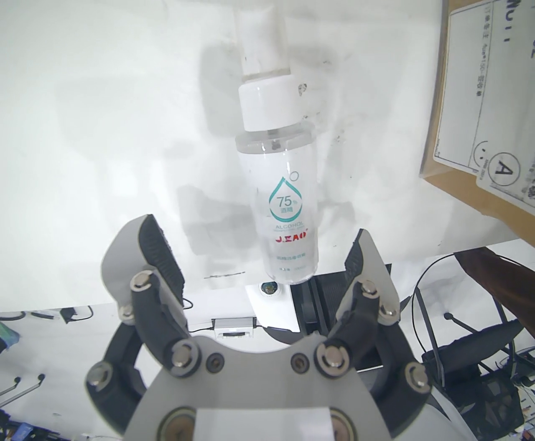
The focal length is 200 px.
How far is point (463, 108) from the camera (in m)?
0.091
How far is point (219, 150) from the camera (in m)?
0.117
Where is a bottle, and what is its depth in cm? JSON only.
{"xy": [277, 143], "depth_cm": 8.5}
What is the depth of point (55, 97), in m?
0.094
